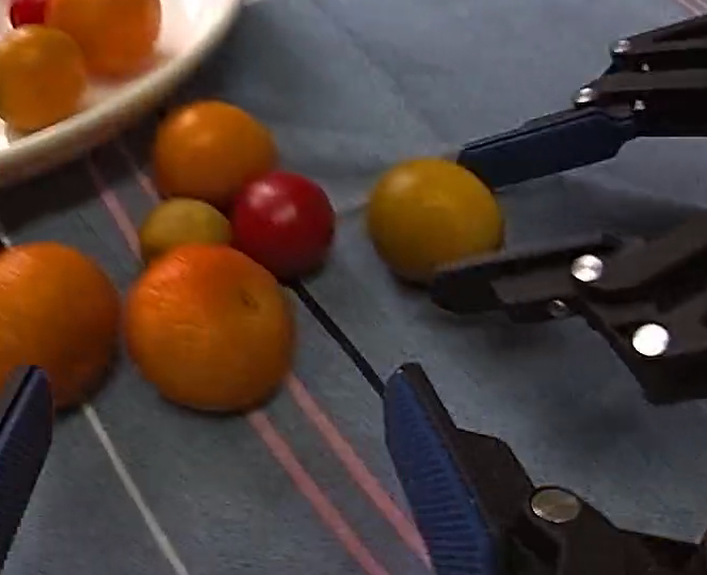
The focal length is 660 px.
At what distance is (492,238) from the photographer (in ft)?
0.621

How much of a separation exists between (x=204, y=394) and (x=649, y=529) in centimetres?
12.7

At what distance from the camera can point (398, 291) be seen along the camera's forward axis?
20.2 cm

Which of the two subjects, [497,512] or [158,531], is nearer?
[497,512]

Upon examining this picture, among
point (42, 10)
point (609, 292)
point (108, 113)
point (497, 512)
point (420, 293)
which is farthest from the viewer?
point (42, 10)

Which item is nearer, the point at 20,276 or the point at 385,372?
the point at 20,276

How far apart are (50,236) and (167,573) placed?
11.5 centimetres

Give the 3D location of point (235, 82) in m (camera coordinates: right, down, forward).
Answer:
(-0.046, -0.082, 0.251)

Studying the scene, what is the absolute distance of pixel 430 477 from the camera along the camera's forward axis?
0.337 feet

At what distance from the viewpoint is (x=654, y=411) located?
18.6 centimetres

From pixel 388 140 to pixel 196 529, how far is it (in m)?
0.153

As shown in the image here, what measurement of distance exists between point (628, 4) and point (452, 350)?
0.855ft

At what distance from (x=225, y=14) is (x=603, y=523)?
0.207 meters

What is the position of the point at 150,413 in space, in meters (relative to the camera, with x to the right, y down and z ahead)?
(-0.053, 0.034, 0.167)

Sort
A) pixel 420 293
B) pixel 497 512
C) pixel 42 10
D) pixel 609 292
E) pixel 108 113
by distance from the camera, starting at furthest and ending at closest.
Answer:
1. pixel 42 10
2. pixel 420 293
3. pixel 108 113
4. pixel 609 292
5. pixel 497 512

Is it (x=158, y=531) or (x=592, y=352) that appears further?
(x=592, y=352)

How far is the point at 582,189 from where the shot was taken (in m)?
0.237

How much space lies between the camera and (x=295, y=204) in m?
0.186

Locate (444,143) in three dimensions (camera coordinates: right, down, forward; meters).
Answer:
(0.036, -0.054, 0.245)

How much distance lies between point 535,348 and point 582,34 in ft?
0.644

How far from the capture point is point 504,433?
177mm

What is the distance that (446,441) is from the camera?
0.324ft

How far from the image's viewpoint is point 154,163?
0.648 feet
